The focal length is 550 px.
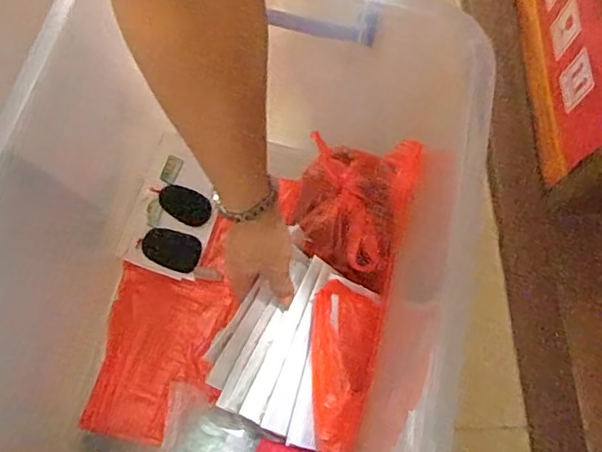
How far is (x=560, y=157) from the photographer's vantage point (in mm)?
504

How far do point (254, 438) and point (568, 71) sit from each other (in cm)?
45.2

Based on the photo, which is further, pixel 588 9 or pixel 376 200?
pixel 376 200

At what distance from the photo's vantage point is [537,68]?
1.814 ft

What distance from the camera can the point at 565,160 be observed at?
19.56 inches

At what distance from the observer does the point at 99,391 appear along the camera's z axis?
1.811ft

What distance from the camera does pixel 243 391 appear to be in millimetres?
513

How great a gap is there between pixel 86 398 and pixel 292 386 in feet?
0.67

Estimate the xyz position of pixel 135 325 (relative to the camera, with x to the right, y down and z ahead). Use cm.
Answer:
(-17.1, 10.3, 57.8)

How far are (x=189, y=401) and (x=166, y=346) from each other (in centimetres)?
6.1

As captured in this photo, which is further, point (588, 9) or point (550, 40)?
point (550, 40)

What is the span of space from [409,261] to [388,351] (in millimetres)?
88

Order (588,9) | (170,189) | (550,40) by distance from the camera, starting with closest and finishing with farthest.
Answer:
(588,9) → (550,40) → (170,189)

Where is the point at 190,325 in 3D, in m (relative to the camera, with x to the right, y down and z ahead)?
(-0.116, 0.104, 0.584)

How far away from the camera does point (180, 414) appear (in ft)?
1.80

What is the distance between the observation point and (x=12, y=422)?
510mm

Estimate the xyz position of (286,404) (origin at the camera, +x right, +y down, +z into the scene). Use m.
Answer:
(-0.013, 0.162, 0.508)

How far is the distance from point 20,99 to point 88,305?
9.75 inches

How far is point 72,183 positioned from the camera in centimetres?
58.0

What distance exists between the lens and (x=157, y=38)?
28.3cm

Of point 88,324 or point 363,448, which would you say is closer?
point 363,448

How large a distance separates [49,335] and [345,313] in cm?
29.0

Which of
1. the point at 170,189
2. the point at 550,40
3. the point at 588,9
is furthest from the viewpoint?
the point at 170,189
